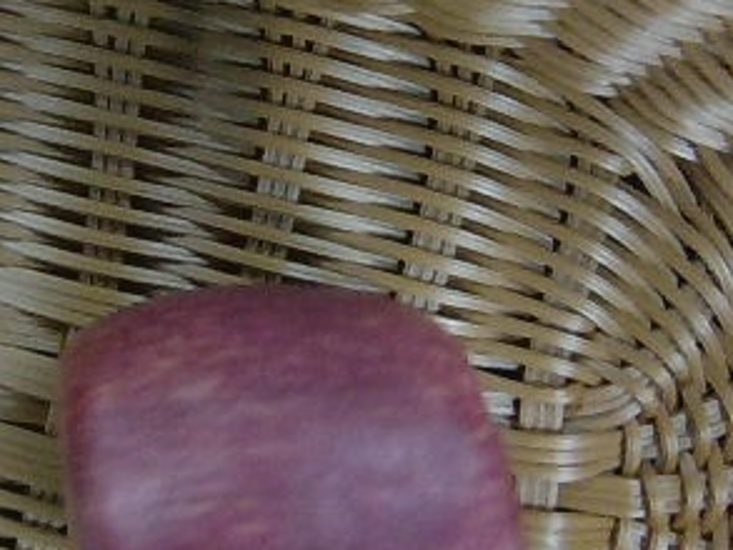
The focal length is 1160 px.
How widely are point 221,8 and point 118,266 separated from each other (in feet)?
0.172

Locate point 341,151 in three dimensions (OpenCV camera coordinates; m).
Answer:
(-0.005, -0.023, 0.220)

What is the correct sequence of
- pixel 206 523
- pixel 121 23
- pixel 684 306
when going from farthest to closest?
1. pixel 684 306
2. pixel 121 23
3. pixel 206 523

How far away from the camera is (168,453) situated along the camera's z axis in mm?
173

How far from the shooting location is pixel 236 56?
0.216 m

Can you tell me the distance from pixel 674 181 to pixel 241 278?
86 millimetres

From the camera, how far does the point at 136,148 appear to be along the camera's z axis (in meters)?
0.215

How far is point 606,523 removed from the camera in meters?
0.242

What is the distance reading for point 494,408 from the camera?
0.233m

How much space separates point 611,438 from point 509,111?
67mm

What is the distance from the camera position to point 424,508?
0.180m

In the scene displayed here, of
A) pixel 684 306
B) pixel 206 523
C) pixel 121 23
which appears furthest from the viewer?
pixel 684 306

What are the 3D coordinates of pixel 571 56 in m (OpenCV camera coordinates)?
(0.037, -0.040, 0.216)

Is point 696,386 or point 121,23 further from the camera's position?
point 696,386

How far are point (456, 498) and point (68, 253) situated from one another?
0.087 meters

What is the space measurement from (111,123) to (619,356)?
0.107 m

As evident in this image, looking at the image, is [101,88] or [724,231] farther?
[724,231]

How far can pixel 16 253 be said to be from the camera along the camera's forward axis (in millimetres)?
218

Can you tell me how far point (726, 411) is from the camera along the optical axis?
24.0 cm

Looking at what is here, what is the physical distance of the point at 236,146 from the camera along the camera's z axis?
0.719 ft

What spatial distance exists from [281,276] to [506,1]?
6.6 cm

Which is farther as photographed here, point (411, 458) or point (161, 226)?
point (161, 226)

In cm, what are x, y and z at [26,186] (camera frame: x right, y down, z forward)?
(-6.4, -1.7, 21.4)
